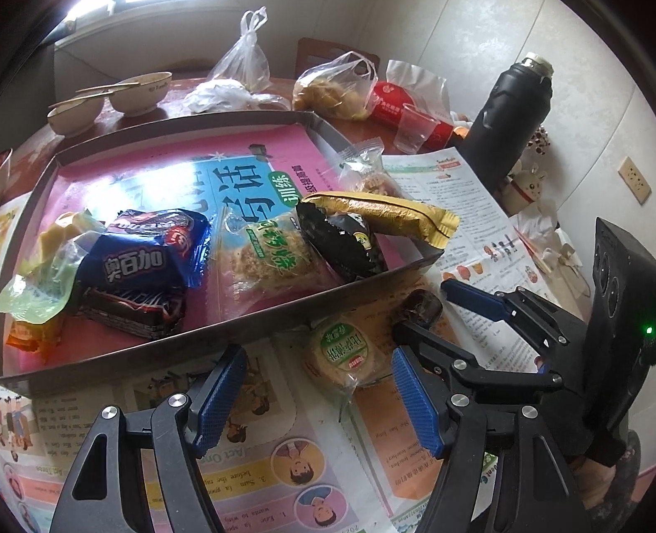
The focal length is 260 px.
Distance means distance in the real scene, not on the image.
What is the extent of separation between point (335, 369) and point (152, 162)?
235 millimetres

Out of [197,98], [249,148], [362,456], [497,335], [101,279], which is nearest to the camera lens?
[101,279]

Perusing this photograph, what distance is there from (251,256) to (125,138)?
0.703ft

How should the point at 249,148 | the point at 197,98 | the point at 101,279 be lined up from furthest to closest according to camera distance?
the point at 197,98 → the point at 249,148 → the point at 101,279

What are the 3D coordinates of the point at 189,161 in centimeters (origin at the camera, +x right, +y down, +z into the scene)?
(-12.7, -9.9, 19.8)

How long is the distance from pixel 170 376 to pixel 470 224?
0.347 m

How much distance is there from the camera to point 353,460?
0.106 metres

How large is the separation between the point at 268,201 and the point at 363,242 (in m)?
0.100

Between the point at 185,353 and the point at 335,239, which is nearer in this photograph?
the point at 185,353

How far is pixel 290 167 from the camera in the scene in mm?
227

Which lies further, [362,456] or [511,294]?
[511,294]

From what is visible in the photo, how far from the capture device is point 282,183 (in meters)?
0.209

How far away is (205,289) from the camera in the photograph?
0.111 metres

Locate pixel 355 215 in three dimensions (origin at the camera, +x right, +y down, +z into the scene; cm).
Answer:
(1.5, -2.8, 14.0)

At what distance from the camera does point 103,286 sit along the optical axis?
8.8 centimetres

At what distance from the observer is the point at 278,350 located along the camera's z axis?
0.441 ft

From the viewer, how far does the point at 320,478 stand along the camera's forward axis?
0.315ft

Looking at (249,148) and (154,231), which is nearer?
(154,231)

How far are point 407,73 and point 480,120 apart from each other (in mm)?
173

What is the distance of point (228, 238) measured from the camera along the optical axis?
0.404 feet

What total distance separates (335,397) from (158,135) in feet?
0.923

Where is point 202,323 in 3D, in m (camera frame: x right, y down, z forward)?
(-0.057, 0.025, 0.105)

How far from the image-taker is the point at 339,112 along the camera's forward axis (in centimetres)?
37.8
